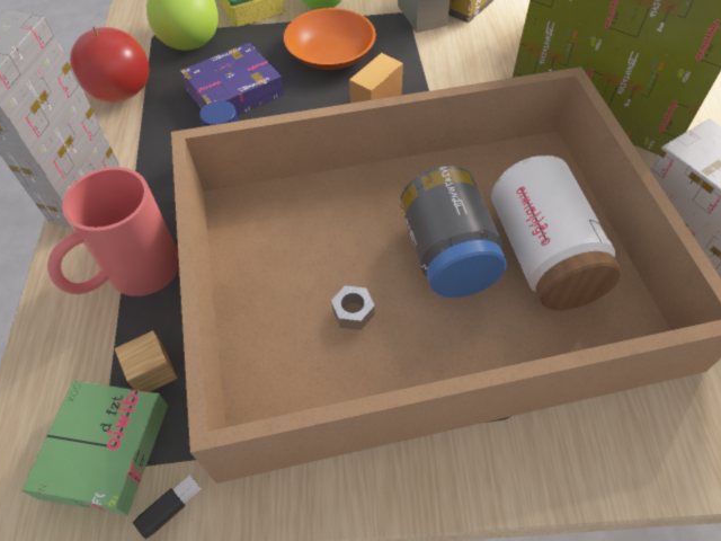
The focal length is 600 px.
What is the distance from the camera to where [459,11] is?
2.492 ft

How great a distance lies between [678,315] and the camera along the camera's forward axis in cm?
49.4

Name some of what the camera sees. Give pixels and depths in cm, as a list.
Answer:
- box (32, 108): 49.5 cm
- cube (145, 363): 47.2 cm
- jar (554, 233): 48.2 cm

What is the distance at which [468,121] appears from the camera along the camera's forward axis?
605 mm

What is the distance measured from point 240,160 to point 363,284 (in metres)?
0.17

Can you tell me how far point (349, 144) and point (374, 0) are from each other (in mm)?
306

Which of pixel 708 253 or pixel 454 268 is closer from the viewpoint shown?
pixel 454 268

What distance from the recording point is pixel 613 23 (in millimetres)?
559

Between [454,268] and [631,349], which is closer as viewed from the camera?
[631,349]

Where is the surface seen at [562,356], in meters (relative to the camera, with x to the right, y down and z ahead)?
(0.141, 0.060, 0.419)

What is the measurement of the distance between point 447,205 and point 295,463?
0.777 feet

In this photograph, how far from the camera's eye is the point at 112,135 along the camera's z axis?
2.174ft

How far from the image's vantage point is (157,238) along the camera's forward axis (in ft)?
1.67

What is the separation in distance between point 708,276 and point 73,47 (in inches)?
25.28

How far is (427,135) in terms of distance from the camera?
610 mm

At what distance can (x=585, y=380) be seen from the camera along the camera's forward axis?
0.44m

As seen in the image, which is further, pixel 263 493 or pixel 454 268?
pixel 454 268

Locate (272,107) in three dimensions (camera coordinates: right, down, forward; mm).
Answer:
(-99, -183, 680)
